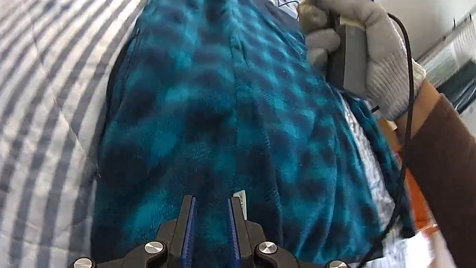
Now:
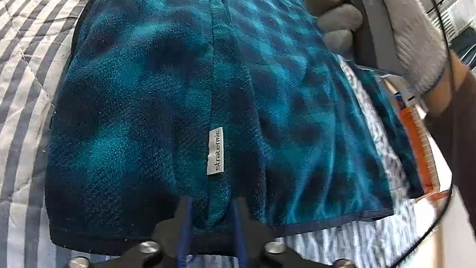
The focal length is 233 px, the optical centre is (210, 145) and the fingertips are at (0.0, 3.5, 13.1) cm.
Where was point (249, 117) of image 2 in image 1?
[267, 179]
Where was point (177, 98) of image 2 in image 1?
[207, 164]
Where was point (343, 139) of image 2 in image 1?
[343, 190]
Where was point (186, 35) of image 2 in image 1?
[214, 101]
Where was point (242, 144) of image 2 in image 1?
[262, 204]
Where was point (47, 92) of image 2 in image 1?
[82, 144]
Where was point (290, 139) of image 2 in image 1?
[297, 195]
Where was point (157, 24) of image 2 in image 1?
[188, 89]
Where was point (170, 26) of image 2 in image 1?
[200, 92]
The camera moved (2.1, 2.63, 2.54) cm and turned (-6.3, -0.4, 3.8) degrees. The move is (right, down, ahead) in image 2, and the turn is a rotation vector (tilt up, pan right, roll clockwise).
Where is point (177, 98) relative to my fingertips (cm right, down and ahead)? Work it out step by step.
Same point in image 1: (207, 164)
Lens distortion: small
Without the rotation = (207, 164) rotated by (6.3, 0.4, -3.8) degrees = (209, 138)
Shift in y = 138 − 98 = 40 px
Pixels from centre = 138 − 145 = -7 px
Depth = (focal length × move down − pixels from centre × move ahead) ÷ shift = (233 × 2.63 − (-7) × 2.54) ÷ 40 = (612.79 − (-17.78)) ÷ 40 = 630.57 ÷ 40 = 15.8 cm
Right of the camera = (x − centre x) × depth ÷ focal length = (177 − 210) × 15.8 ÷ 233 = -2.2 cm
Down from the camera = (y − centre y) × depth ÷ focal length = (98 − 145) × 15.8 ÷ 233 = -3.2 cm
Offset = (right, down, depth) − fingertips = (-2.2, -3.2, 15.8) − (0.0, 3.5, 13.1) = (-2.2, -6.7, 2.7) cm
If I closed now, would that point be between the fingertips? no
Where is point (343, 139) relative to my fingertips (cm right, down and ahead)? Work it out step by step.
Same point in image 1: (343, 190)
Lens distortion: too large to triangulate
Estimated depth ≈ 25.0 cm
Right of the camera ≈ 16.3 cm
Down from the camera ≈ -0.8 cm
Offset = (right, down, depth) − fingertips = (16.3, -0.8, 25.0) − (0.0, 3.5, 13.1) = (16.3, -4.3, 11.9) cm
If I closed now, would that point be between the fingertips? no
